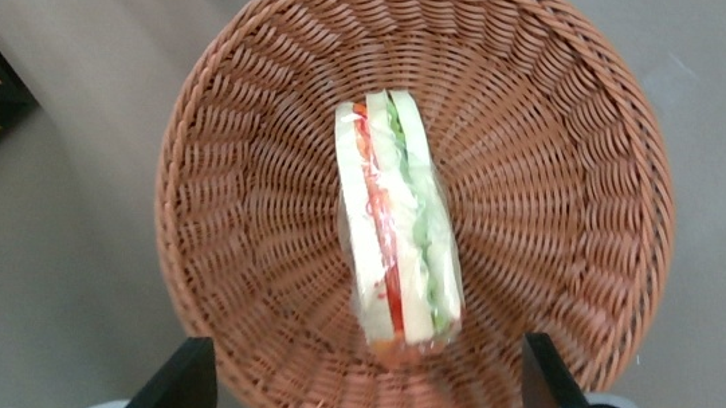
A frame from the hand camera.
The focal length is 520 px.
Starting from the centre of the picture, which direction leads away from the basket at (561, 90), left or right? left
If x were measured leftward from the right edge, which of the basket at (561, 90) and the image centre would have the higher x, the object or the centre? the centre
